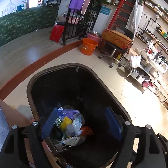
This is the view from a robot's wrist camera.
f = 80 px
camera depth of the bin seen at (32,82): 0.18 m.
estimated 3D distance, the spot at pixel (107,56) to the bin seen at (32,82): 1.76 m.
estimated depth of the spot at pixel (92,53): 1.56 m.
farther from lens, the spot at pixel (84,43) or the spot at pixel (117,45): The spot at pixel (84,43).
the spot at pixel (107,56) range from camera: 1.68 m.
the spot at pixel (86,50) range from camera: 1.39 m.
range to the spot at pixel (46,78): 0.23 m.
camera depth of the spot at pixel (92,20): 1.52 m.
